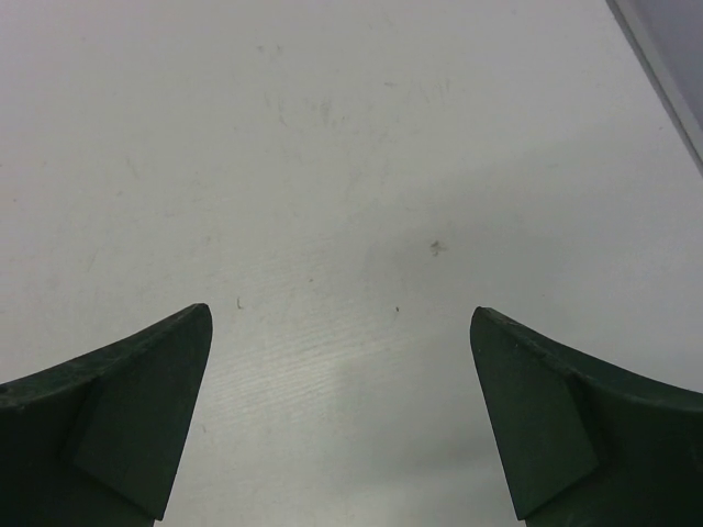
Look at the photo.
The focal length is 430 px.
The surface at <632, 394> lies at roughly 7.2 centimeters from the camera.
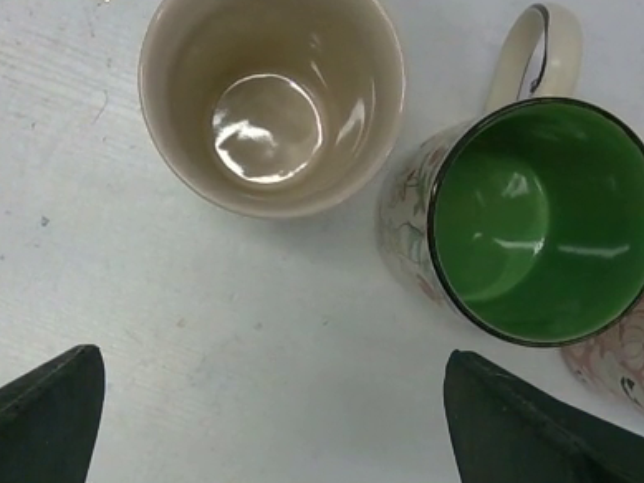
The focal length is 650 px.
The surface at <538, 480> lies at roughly 9.5 centimeters from the camera.
